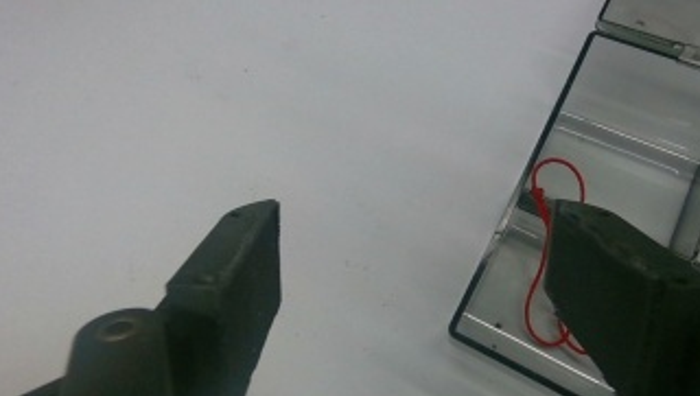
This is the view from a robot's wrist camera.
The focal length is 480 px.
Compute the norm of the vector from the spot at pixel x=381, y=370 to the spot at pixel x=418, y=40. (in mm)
156mm
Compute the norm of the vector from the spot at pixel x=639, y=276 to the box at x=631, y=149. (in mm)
148mm
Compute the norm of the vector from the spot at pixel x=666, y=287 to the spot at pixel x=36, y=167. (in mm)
270mm
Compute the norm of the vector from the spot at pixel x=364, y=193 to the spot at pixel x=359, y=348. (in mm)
65mm
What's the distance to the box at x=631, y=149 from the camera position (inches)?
7.6in
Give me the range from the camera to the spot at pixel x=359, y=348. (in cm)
18.2cm
